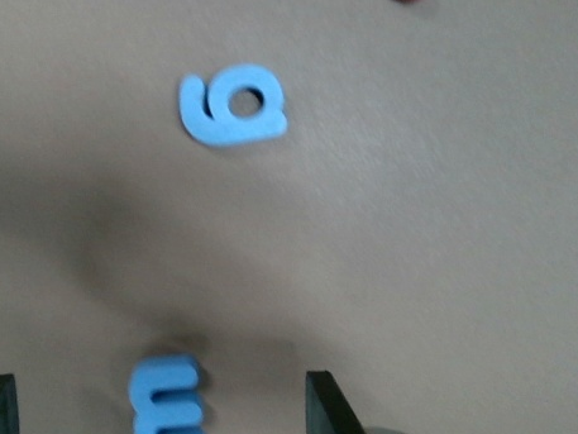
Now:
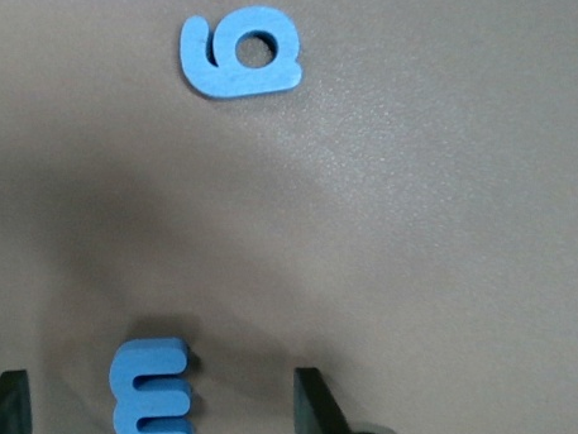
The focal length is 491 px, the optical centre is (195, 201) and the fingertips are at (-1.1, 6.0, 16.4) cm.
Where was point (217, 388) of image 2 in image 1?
[226, 397]
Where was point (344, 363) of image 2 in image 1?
[340, 369]
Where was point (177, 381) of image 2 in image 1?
[190, 394]
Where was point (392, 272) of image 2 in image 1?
[376, 288]
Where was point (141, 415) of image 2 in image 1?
[158, 426]
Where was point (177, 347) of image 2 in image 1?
[188, 363]
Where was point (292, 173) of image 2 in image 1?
[283, 205]
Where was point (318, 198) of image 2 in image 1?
[306, 226]
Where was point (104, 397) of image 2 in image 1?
[124, 410]
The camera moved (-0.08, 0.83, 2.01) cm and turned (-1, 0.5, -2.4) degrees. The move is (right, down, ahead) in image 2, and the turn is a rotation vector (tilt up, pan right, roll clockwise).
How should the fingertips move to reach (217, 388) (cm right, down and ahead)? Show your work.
In image 1: (226, 397)
Lens distortion: small
Without the rotation = (226, 397) rotated by (1, -0.5, 2.4) degrees = (214, 388)
Shift in x = 214 - 217 = -3 px, too small to triangulate
Estimated depth: about 15.4 cm
Right of the camera = (x - centre x) * depth / focal length = (217 - 195) * 15.4 / 491 = 0.7 cm
Down from the camera = (y - centre y) * depth / focal length = (388 - 201) * 15.4 / 491 = 5.9 cm
From the fingertips = (right, down, depth) - fingertips = (0.7, 5.9, 15.4) - (-1.1, 6.0, 16.4) = (1.8, -0.1, -1.0) cm
Would the fingertips close on that exact spot? yes
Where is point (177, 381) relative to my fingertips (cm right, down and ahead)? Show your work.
In image 1: (190, 394)
Lens distortion: small
Without the rotation = (190, 394) rotated by (1, -0.5, 2.4) degrees = (178, 384)
Shift in y = 384 - 381 = 3 px, too small to triangulate
Estimated depth: about 15.0 cm
Right of the camera = (x - centre x) * depth / focal length = (177 - 195) * 15.0 / 491 = -0.5 cm
Down from the camera = (y - centre y) * depth / focal length = (381 - 201) * 15.0 / 491 = 5.5 cm
From the fingertips = (right, down, depth) - fingertips = (-0.5, 5.5, 15.0) - (-1.1, 6.0, 16.4) = (0.6, -0.5, -1.4) cm
Would the fingertips close on that exact spot? yes
